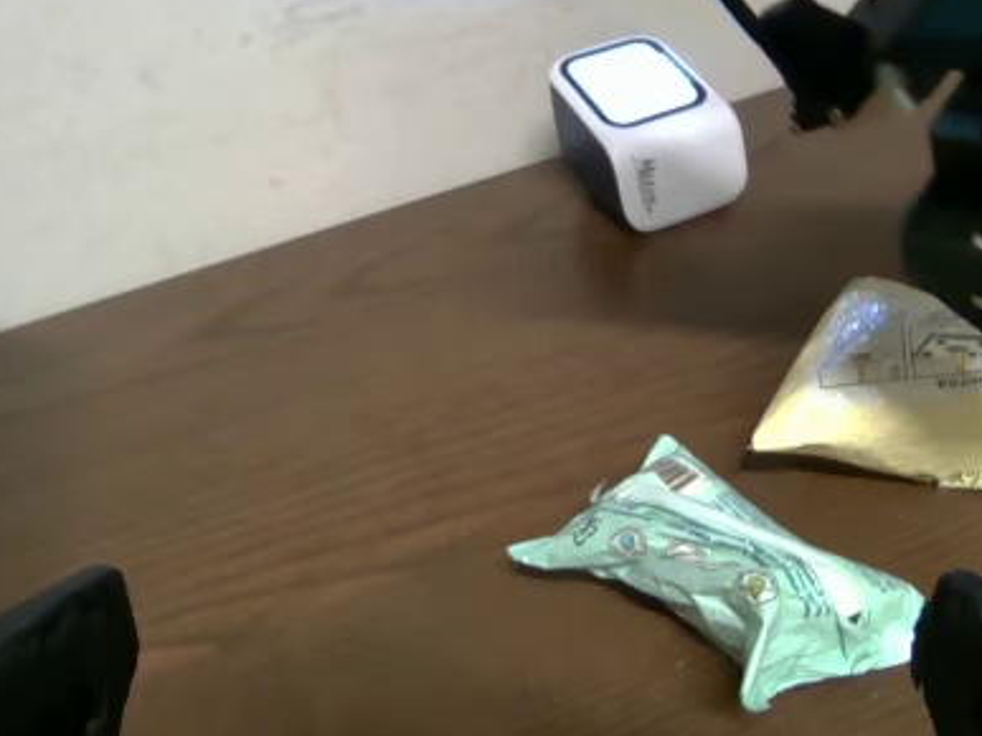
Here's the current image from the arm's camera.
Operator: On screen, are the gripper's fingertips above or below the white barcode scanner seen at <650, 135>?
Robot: The gripper's fingertips appear below the white barcode scanner seen at <650, 135> in the camera image.
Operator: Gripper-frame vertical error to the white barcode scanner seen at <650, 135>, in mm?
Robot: Go 40 millimetres down.
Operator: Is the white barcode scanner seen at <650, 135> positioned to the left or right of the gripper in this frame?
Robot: I'd say right.
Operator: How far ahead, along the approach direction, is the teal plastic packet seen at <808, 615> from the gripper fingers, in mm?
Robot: It's 109 millimetres.
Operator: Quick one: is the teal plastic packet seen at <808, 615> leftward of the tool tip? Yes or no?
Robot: No.
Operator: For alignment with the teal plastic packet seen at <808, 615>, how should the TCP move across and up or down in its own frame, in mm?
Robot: Move 86 millimetres right and 111 millimetres down.
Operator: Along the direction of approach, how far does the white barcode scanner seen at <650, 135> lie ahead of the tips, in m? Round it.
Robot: I'd say 0.41 metres.
